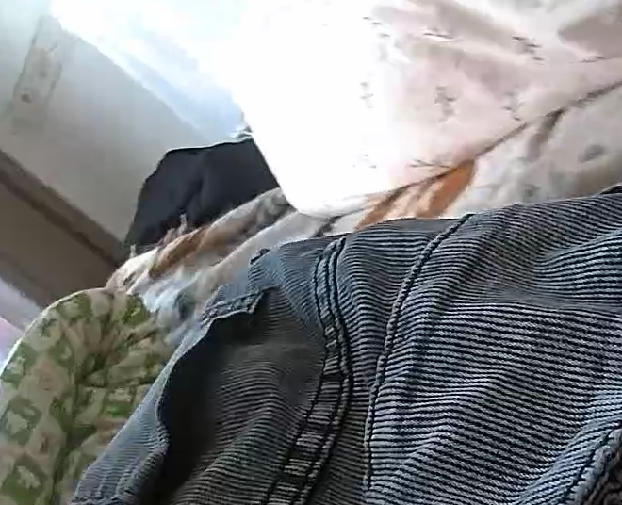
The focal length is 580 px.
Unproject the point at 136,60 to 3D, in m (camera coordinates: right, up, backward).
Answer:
(-0.337, 0.368, -1.016)

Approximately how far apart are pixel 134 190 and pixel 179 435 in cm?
122.7

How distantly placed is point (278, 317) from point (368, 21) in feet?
0.93

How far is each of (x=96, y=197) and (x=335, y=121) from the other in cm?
102.3

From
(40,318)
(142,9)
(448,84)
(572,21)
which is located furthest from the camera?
(142,9)

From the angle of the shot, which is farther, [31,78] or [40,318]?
[31,78]

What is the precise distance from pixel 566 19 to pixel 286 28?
0.24 meters

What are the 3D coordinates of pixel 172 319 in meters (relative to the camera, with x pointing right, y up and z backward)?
(-0.166, -0.073, -0.680)

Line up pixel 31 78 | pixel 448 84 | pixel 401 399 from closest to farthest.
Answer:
1. pixel 401 399
2. pixel 448 84
3. pixel 31 78

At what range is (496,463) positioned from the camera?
80mm

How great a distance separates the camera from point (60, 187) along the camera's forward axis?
1275 mm

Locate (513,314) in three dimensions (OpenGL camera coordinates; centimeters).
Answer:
(3.6, -1.1, -10.0)

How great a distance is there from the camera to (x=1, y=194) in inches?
47.24

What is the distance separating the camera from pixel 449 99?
0.37 m

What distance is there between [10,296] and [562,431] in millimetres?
1278

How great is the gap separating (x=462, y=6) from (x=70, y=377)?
1.540 ft

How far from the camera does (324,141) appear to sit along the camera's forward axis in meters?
0.46

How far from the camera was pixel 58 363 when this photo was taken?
52.9cm

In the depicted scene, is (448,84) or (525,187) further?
(448,84)

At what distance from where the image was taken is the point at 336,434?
0.413ft

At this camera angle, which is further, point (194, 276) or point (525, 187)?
point (194, 276)

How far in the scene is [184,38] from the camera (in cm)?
94.2

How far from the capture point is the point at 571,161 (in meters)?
0.29
